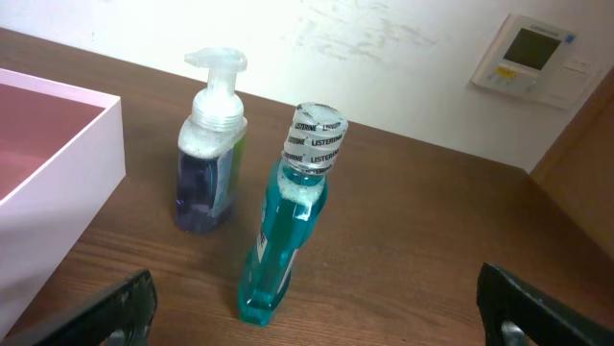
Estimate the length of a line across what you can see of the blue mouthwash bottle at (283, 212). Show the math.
Physical size ≈ 3.6 cm
Edges: (262, 206), (315, 222)
Size in the image = √((315 - 262)² + (222 - 206)²) = 55 px
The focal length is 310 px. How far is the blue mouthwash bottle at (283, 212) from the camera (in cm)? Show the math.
Depth = focal length · physical size / size in the image = 310 · 3.6 / 55 = 20.3 cm
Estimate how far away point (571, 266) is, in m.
0.442
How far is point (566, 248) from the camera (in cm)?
47.7
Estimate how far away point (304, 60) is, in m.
0.566
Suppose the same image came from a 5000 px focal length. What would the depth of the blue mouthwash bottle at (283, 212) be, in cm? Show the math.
Depth = focal length · physical size / size in the image = 5000 · 3.6 / 55 = 327.3 cm
